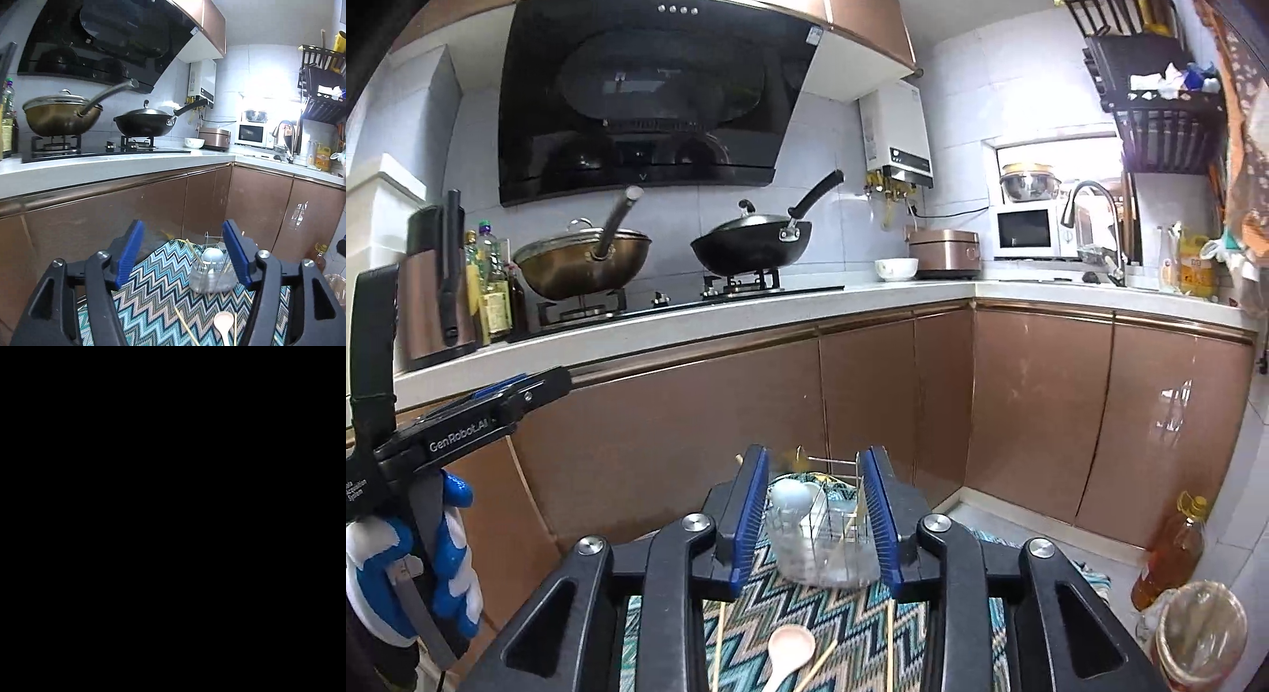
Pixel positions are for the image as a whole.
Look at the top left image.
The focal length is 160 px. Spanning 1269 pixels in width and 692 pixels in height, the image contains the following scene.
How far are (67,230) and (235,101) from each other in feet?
5.916

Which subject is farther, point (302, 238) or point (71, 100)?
point (302, 238)

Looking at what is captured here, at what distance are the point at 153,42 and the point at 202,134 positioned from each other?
0.991 meters

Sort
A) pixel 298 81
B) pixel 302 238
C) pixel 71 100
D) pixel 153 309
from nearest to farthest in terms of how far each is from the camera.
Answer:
pixel 153 309 → pixel 71 100 → pixel 302 238 → pixel 298 81

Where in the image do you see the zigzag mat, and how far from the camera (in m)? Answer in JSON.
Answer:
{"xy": [154, 287], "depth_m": 0.377}

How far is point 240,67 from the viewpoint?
4.774ft

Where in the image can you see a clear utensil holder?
[211,277]

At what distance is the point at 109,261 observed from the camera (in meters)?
0.074

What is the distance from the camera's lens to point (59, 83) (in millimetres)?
606

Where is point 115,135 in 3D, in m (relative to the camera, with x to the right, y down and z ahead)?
(-0.366, -0.239, 0.974)

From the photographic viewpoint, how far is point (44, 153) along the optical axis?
1.279 feet

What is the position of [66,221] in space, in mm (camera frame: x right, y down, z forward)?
(-231, 102, 287)

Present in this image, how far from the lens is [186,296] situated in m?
0.351

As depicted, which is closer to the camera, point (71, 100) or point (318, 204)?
point (71, 100)

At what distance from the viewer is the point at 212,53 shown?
1.053m

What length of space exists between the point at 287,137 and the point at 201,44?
1.107m

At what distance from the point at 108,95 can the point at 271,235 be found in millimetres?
1251

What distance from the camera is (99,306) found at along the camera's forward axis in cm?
4.4

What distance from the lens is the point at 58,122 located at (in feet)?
1.309
